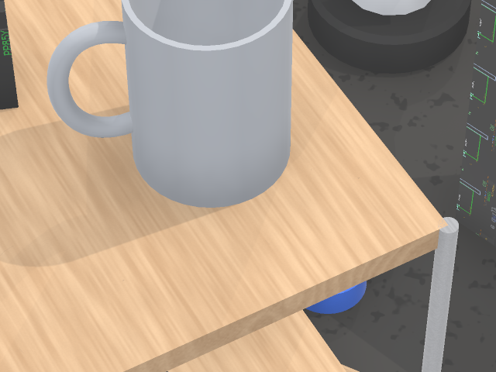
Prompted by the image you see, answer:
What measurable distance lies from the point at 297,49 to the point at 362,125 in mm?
59

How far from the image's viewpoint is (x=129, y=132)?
3.031 feet

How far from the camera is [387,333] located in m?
1.166

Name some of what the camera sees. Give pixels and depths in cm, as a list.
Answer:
- mug [194, 94]: 86.6 cm

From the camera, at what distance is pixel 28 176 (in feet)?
3.079

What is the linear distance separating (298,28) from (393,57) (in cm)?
7.8

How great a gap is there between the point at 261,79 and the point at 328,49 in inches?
17.24

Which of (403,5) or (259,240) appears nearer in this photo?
(259,240)

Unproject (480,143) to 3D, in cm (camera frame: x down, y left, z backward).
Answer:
(-2.5, -13.6, -115.3)

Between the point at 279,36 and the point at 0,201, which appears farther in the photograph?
the point at 0,201

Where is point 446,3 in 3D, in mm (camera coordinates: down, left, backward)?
(-119, -129, -1292)

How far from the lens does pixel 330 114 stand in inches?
37.91

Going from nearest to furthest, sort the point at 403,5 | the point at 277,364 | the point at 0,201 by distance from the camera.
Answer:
the point at 0,201 → the point at 277,364 → the point at 403,5

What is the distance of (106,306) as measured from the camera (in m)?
0.889

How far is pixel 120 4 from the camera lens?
1.012 metres

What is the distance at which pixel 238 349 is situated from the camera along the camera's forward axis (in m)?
1.141

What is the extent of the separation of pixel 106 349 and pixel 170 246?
0.064m

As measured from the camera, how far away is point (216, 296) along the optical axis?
893mm
